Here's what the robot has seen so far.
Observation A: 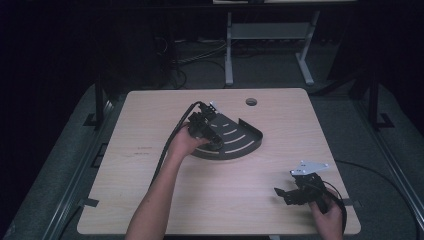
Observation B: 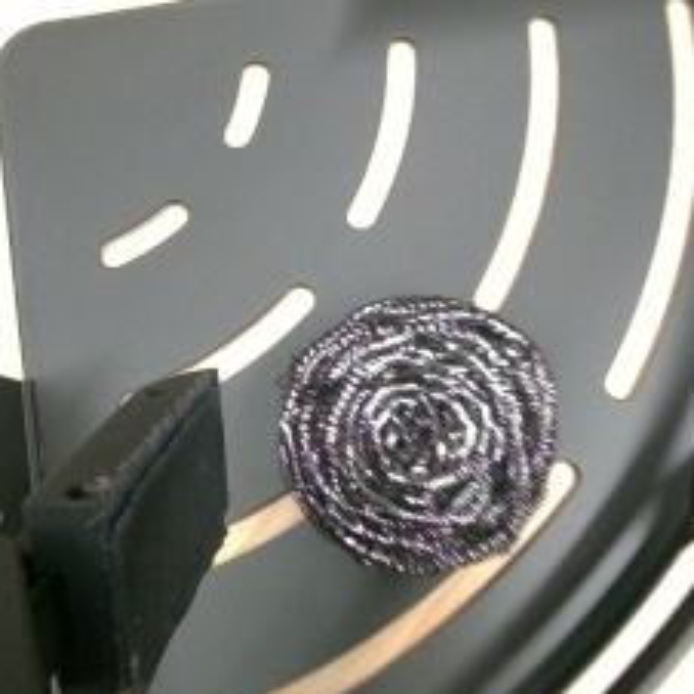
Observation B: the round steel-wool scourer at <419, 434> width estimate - 6cm
